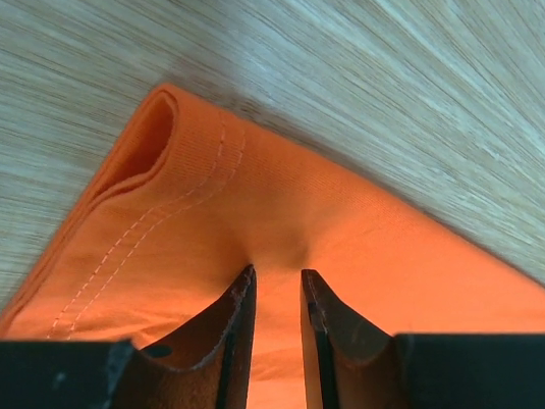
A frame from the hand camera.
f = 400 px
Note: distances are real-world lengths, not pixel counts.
[request] Calculate the distance from the point at (142, 84) to the point at (440, 173). Roughly is fine.
[reply] My estimate is 11 cm.
[request] Need depth of the point at (471, 104) from the camera. Roughly is fine.
[reply] Maybe 13 cm.
[request] I want to know how far the point at (471, 104) is from the point at (52, 337). Roughly is fine.
[reply] Around 15 cm.
[request] Which would the camera see as farther away: the point at (52, 337) or the point at (52, 30)?
[reply] I think the point at (52, 337).
[request] How far is the point at (142, 84) from me, looking through this camera? Roughly is fine.
[reply] The point at (142, 84) sits about 9 cm away.
[request] Please tell me the depth of the point at (424, 162) as seen from the camera. Roughly is fine.
[reply] 14 cm.
[request] So how far away from us is the point at (393, 267) in this picture? Roughly is fine.
[reply] 18 cm.
[request] If I drew a straight line from the point at (393, 267) to the point at (424, 162), how long would it be? Roughly is fine.
[reply] Straight line: 6 cm.
